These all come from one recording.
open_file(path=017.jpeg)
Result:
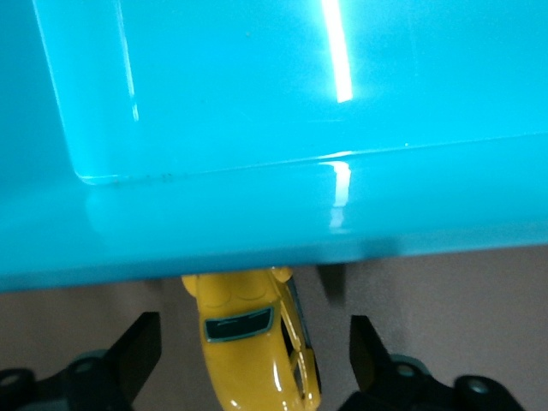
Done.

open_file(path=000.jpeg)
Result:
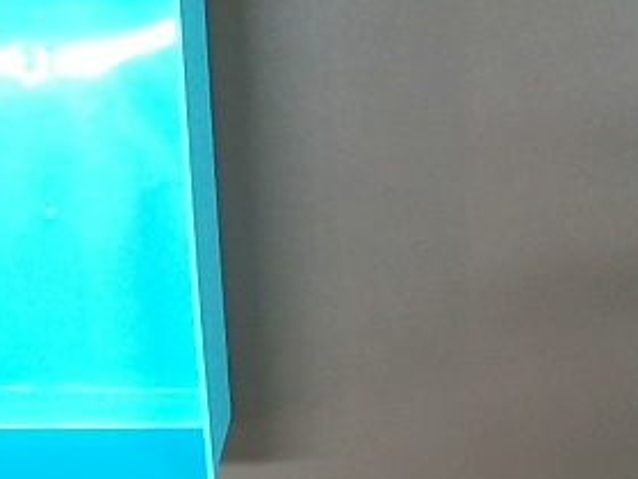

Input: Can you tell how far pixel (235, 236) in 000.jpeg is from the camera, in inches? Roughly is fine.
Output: Maybe 23 inches.
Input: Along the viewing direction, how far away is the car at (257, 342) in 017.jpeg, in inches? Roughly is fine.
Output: Estimated at 5 inches.
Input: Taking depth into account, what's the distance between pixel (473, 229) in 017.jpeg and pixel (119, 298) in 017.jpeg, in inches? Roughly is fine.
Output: Somewhere around 7 inches.
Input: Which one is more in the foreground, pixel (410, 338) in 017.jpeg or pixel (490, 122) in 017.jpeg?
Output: Pixel (490, 122) in 017.jpeg is closer to the camera.
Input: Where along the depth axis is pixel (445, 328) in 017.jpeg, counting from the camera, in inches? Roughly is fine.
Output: Around 7 inches.
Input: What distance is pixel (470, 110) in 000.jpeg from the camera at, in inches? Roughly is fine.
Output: 22 inches from the camera.
